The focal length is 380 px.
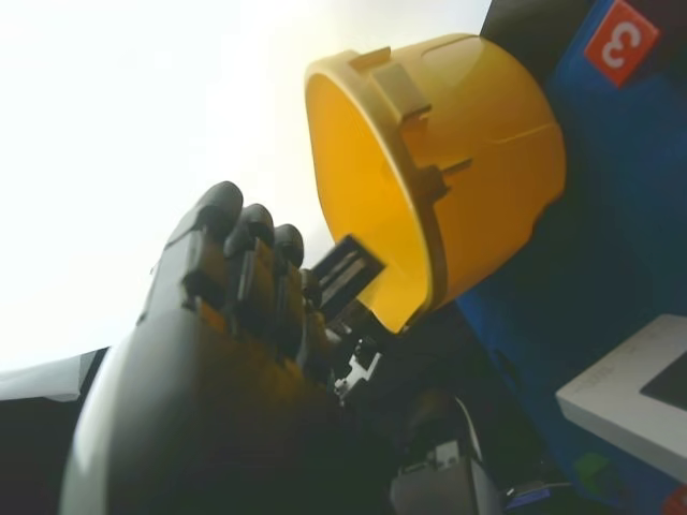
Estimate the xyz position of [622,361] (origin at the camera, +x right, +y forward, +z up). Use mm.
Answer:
(162, 215, -41)

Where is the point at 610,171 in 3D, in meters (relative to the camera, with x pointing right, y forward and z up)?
(0.163, 0.226, 0.076)

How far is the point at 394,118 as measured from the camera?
7.35 inches

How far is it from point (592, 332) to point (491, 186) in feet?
0.595

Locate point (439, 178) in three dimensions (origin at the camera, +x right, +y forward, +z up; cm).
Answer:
(4.6, 19.3, 5.9)

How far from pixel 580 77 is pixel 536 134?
4.2 centimetres

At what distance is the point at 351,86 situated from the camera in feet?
0.650

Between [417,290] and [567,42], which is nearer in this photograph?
[567,42]

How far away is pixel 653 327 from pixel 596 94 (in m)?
0.148

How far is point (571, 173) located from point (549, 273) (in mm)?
102

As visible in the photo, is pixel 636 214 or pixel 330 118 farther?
pixel 330 118

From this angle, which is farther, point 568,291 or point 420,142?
point 568,291

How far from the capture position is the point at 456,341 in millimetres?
535

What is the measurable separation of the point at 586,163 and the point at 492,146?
0.082m

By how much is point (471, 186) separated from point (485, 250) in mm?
48

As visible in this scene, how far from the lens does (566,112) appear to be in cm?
23.5

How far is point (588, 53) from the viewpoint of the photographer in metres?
0.180

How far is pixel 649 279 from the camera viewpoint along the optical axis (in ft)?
0.762

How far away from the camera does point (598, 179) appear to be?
23.7 cm

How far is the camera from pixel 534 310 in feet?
1.232

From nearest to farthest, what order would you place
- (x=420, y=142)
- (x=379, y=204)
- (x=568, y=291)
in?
(x=420, y=142), (x=568, y=291), (x=379, y=204)

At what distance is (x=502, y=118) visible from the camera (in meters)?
0.213

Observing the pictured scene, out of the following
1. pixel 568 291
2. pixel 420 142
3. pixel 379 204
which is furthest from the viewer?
pixel 379 204
